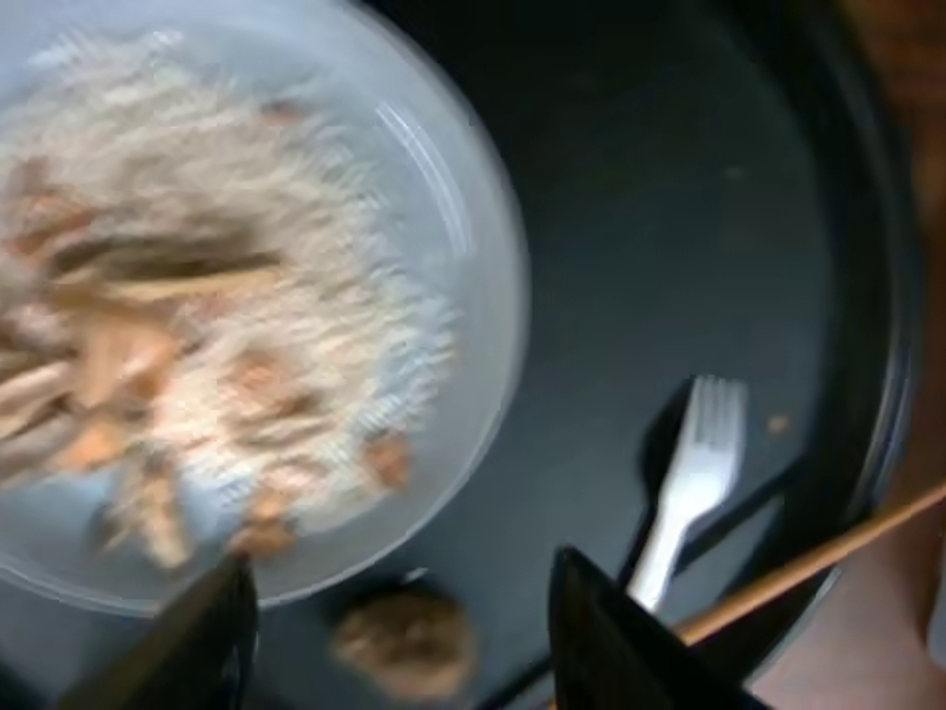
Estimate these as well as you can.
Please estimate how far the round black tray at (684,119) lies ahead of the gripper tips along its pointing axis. ~14.2 cm
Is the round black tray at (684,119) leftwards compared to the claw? No
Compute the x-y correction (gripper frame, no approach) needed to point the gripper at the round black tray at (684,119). Right by 8.8 cm, up by 5.1 cm
